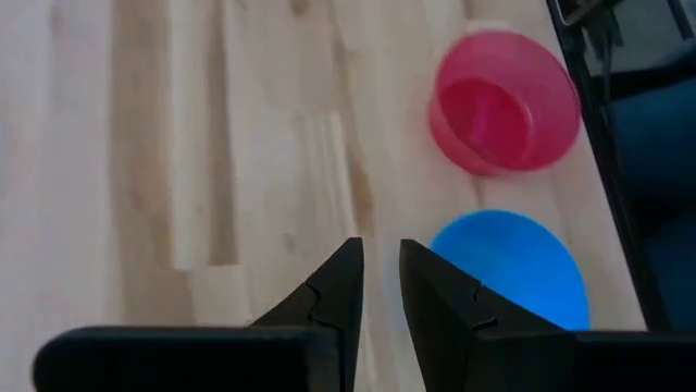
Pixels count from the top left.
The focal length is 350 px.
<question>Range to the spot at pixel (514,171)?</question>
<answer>I'd say 25.1cm.</answer>
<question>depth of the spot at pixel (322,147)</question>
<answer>Depth: 28.5cm.</answer>
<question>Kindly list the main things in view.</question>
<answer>Pink container, blue dish, black gripper, wooden surface</answer>
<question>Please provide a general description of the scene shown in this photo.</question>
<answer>The photo looks down on a pale wooden surface from just behind a black two-fingered gripper. A pink cup-like container and a round blue dish rest on the right side of the surface. Beyond the surface's dark right-hand edge, there is a dim area with dark and bluish shapes.</answer>
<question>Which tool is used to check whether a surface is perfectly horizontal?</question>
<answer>A spirit level</answer>
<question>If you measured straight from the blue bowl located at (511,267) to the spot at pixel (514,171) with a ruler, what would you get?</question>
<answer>It's about 7.8cm.</answer>
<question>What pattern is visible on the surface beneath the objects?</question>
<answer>The surface shows a wood grain with strips of lighter and darker tones and a few knots.</answer>
